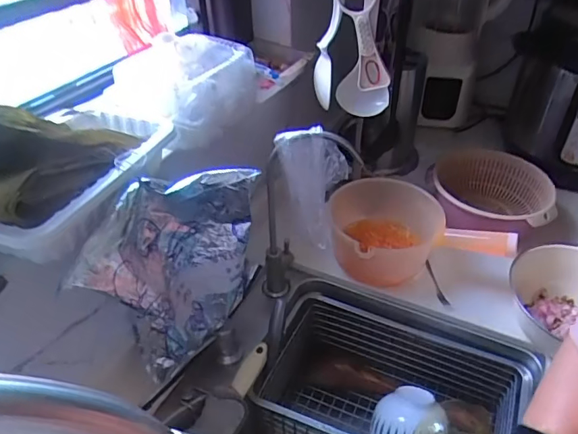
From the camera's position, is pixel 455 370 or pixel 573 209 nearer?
pixel 455 370

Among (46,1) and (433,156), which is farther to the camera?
(433,156)

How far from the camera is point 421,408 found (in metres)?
0.638

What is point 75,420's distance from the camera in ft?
0.661

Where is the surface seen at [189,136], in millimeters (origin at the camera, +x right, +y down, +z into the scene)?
(-114, -93, 570)

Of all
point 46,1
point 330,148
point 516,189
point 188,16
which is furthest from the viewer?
point 516,189

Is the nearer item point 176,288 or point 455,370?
point 176,288

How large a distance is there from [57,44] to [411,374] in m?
0.757

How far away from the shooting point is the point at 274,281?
791 mm

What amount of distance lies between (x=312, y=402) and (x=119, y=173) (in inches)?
19.52

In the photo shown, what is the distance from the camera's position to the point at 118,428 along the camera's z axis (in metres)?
0.214

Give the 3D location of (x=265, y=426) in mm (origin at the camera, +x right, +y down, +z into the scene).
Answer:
(-36, 334, 734)

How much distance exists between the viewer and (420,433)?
2.031 ft

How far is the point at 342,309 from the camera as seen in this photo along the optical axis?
0.773 metres

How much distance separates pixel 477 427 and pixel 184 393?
418 mm

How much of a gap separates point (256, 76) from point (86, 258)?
13.61 inches

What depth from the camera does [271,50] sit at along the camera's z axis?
32.34 inches

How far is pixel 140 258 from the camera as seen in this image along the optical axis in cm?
49.3

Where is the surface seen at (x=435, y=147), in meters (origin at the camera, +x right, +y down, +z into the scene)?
(0.347, -0.162, 1.090)

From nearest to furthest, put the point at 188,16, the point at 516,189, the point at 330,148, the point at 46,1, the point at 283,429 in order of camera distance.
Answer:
the point at 46,1
the point at 330,148
the point at 283,429
the point at 188,16
the point at 516,189

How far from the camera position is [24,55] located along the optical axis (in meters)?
0.792

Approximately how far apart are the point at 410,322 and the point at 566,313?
22.7 cm

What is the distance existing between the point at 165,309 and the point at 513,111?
3.090 feet
